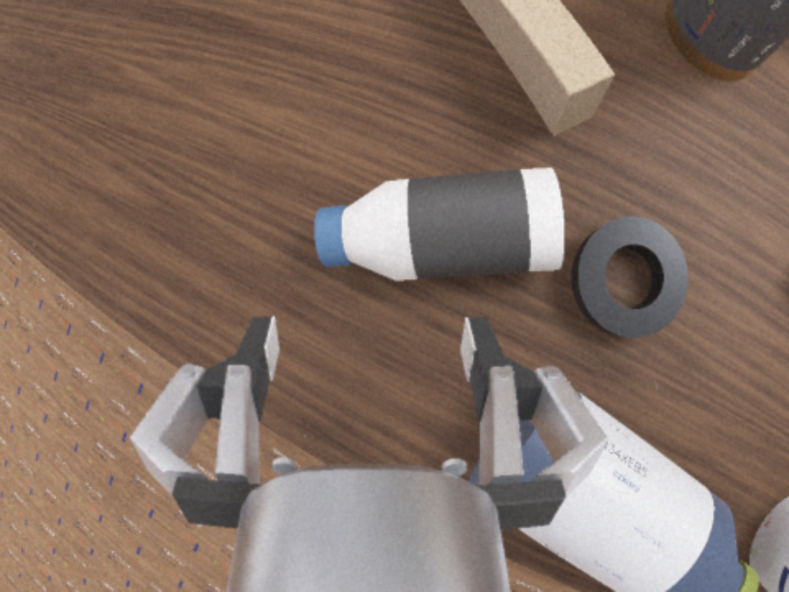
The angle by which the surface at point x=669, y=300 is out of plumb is 89°.
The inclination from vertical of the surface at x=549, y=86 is 0°.
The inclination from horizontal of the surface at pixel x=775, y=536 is 90°.
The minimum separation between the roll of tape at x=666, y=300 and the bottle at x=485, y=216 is 1.1 cm.
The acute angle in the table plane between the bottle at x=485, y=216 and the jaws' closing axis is 4°.
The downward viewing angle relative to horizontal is 80°.
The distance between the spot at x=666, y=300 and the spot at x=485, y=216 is 10.4 cm.
